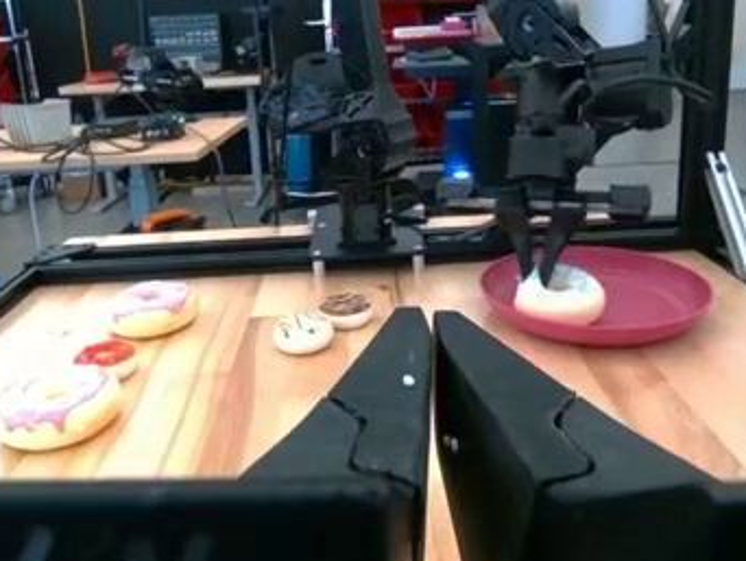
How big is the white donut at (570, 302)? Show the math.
Real size ≈ 7.0 cm
Edge pixels: (521, 282), (605, 306)
Size in pixels = sqrt((605 - 521)^2 + (306 - 282)^2) = 87 px
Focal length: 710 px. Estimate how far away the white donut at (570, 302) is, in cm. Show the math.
Depth = focal length * real size / size in pixels = 710 * 7.0 / 87 = 57.1 cm
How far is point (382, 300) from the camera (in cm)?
66.5
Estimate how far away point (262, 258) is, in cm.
76.1
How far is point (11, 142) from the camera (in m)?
2.19
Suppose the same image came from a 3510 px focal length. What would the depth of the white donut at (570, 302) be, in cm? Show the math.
Depth = focal length * real size / size in pixels = 3510 * 7.0 / 87 = 282.4 cm
